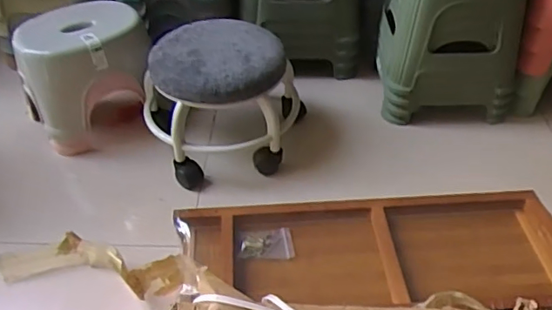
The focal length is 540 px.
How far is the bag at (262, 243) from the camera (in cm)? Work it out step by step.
Opposite edges: (236, 252), (294, 252)
Actual size ≈ 10.0 cm
Apparent size = 294 − 236 = 58 px
Depth = focal length × actual size ÷ apparent size = 540 × 10.0 ÷ 58 = 93.1 cm
